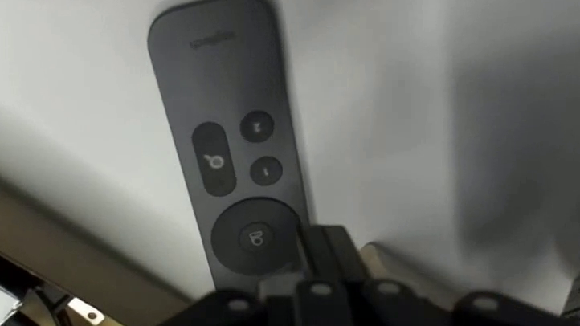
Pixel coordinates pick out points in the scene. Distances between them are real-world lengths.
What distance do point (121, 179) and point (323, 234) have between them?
106 mm

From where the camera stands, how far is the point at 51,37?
0.20 m

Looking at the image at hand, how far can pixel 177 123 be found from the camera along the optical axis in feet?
0.73

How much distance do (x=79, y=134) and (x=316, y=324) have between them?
0.15 metres

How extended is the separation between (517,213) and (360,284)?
0.16 meters

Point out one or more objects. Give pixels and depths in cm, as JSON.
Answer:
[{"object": "remote", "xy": [218, 80], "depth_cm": 21.8}]

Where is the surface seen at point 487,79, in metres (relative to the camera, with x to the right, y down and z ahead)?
(0.075, -0.032, 0.244)

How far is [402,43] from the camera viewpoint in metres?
0.23

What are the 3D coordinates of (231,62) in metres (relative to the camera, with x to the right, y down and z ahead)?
(-0.022, -0.037, 0.216)

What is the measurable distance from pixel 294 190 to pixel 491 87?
8.6 centimetres

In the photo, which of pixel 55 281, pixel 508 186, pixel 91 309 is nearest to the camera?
pixel 55 281

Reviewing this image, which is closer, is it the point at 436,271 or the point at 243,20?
the point at 243,20

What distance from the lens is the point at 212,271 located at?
0.25 m

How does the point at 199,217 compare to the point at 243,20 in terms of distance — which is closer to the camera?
the point at 243,20

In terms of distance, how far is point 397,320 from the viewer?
4.60 inches

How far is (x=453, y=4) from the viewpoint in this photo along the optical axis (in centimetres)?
22.8

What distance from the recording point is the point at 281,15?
21.7 centimetres

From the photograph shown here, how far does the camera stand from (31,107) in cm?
21.2
